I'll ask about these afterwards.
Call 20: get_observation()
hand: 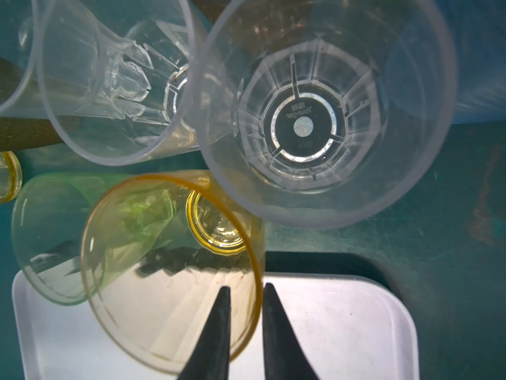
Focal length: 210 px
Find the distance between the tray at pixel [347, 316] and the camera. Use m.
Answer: Around 0.167 m.
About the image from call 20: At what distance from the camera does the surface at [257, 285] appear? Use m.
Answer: Around 0.089 m.
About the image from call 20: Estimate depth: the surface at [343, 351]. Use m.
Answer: Around 0.172 m.
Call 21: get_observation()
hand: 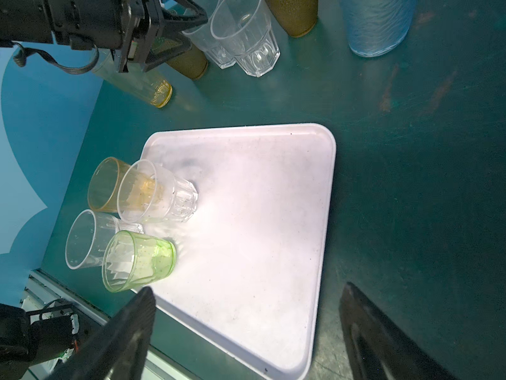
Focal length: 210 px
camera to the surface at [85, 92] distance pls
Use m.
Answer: Around 0.641 m.
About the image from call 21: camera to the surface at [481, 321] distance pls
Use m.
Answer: Around 0.183 m.
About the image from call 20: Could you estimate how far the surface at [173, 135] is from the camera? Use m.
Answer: Around 0.086 m.
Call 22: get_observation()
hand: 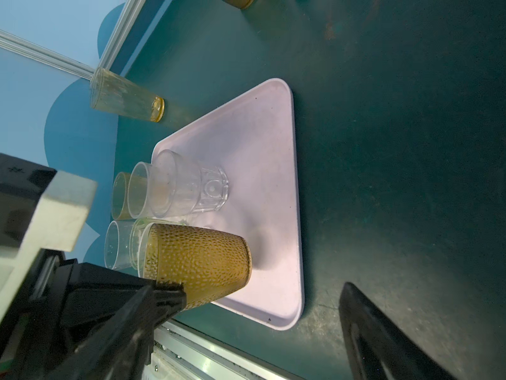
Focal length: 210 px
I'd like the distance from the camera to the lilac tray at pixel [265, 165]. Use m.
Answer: Around 0.277 m.
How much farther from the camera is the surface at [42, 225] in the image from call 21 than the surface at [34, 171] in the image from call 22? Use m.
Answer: 0.484 m.
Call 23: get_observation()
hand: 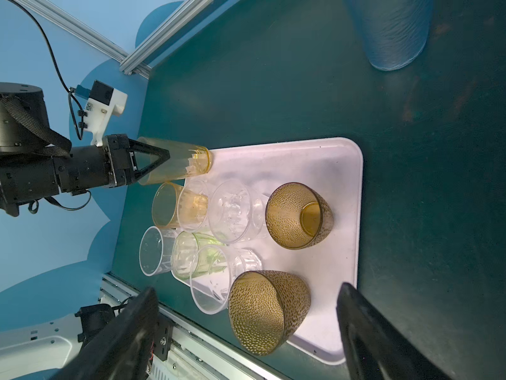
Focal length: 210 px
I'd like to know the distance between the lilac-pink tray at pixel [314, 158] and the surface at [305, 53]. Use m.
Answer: Around 0.192 m.
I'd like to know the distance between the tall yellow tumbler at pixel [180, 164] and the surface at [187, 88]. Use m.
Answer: Around 0.320 m.
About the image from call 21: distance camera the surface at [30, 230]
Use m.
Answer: Around 0.567 m.
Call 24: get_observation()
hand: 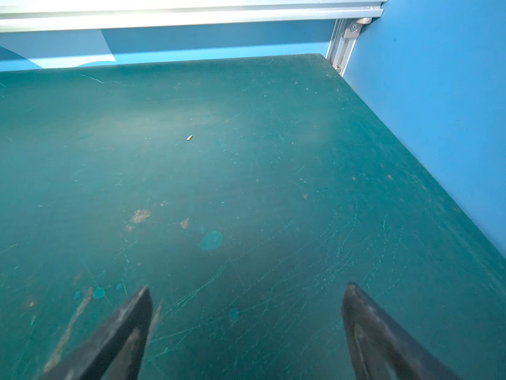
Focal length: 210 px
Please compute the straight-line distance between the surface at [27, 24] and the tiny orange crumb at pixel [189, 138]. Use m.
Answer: Around 0.273 m.
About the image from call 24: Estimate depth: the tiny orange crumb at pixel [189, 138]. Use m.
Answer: Around 0.251 m.
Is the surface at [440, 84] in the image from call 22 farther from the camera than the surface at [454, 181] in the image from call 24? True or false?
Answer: False.
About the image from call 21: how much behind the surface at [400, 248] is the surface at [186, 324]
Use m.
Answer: Around 0.077 m.
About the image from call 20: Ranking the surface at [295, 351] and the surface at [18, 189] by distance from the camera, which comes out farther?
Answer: The surface at [18, 189].
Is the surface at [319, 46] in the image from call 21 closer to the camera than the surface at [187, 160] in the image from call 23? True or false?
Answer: True.
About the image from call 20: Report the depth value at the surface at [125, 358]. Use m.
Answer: Around 0.220 m.
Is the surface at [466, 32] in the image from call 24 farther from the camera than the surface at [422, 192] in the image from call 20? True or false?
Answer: True.
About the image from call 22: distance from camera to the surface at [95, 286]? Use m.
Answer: Around 0.137 m.
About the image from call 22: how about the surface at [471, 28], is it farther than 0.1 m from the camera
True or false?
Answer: True.
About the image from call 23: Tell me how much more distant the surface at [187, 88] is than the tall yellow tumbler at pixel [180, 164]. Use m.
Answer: Around 0.206 m.
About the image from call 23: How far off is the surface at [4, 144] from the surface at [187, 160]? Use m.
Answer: Around 0.247 m.
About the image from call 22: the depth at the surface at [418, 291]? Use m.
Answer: Around 0.172 m.
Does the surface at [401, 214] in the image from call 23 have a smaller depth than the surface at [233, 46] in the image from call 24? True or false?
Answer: True.
